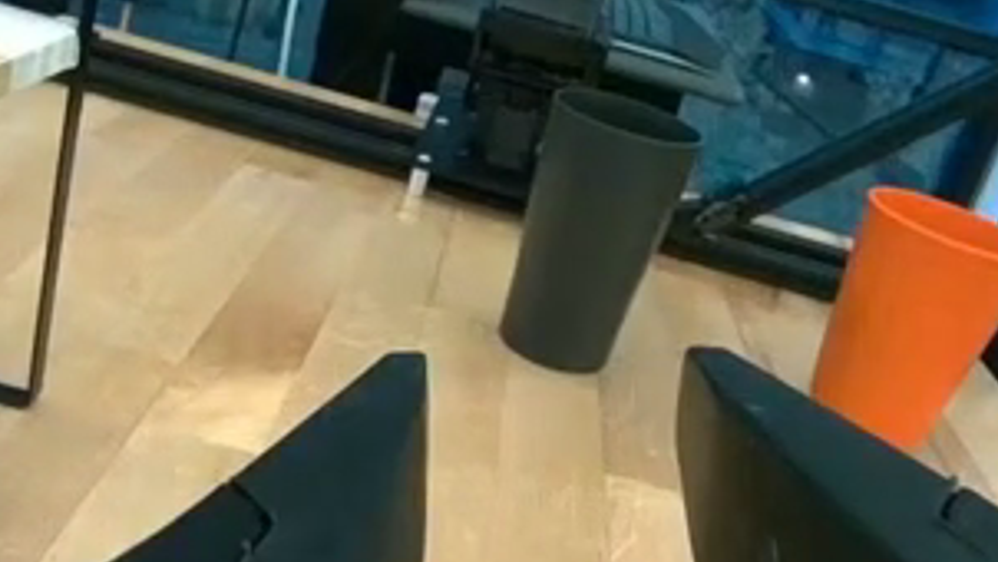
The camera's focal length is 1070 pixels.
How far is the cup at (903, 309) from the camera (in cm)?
52.5
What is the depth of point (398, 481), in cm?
8.5
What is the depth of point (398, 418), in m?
0.089
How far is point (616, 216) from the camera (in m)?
0.523
